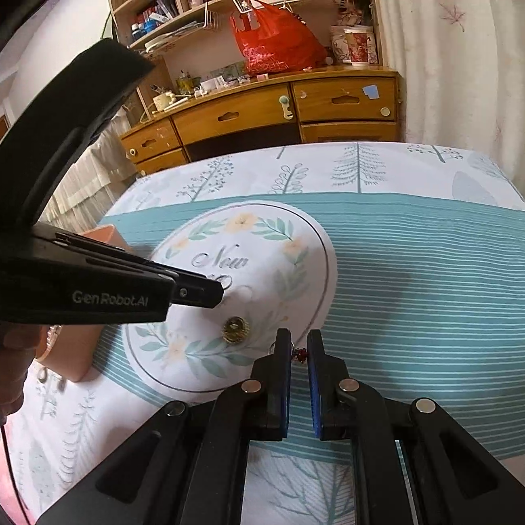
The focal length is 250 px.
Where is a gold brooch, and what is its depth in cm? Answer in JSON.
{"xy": [236, 329], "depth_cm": 15.9}
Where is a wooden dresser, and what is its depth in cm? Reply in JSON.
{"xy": [286, 109], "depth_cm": 72.1}
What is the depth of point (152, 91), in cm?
91.7
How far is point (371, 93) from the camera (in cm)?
62.4
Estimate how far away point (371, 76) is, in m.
0.58
